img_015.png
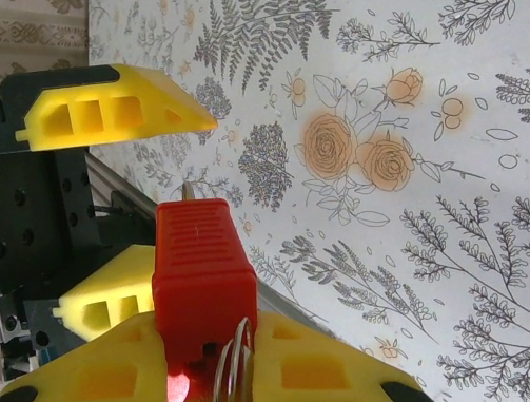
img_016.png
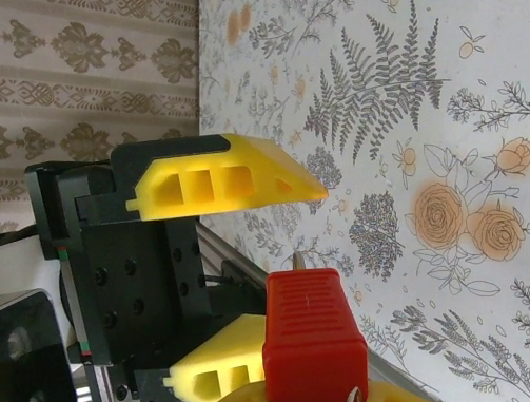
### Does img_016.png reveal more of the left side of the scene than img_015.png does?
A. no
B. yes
B

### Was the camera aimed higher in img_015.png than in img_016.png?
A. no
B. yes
A

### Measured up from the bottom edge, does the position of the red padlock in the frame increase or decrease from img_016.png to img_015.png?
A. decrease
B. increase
B

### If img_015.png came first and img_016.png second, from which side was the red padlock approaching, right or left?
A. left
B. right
A

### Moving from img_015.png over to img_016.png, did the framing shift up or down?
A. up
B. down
A

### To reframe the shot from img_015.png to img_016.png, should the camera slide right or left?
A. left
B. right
A

